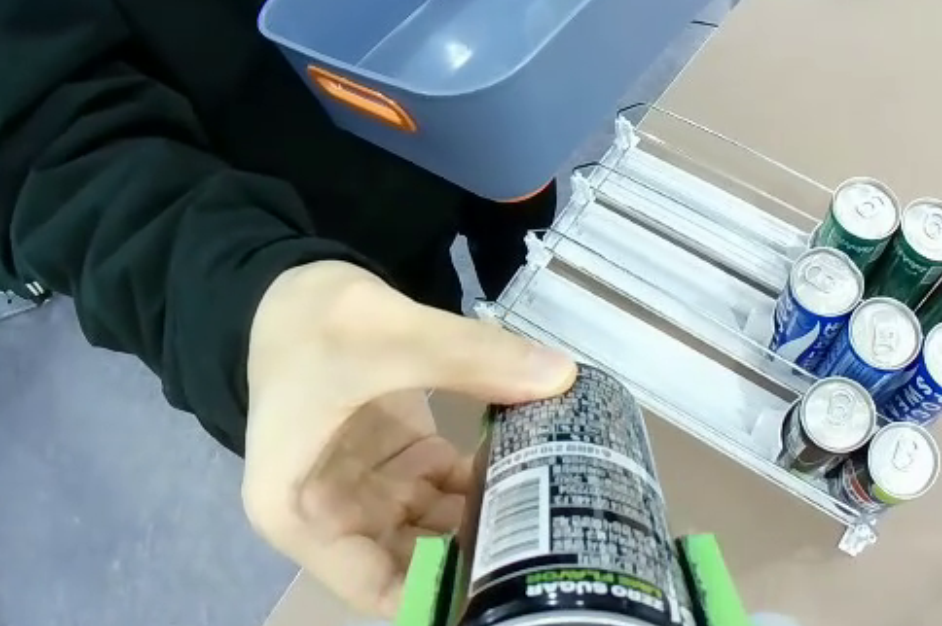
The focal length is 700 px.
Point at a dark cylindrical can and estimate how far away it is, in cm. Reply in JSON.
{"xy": [830, 424], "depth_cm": 43.7}
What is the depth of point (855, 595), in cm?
51.2
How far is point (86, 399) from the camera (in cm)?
167.6
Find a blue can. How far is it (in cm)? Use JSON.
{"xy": [822, 294], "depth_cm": 45.1}
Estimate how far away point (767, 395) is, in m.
0.568
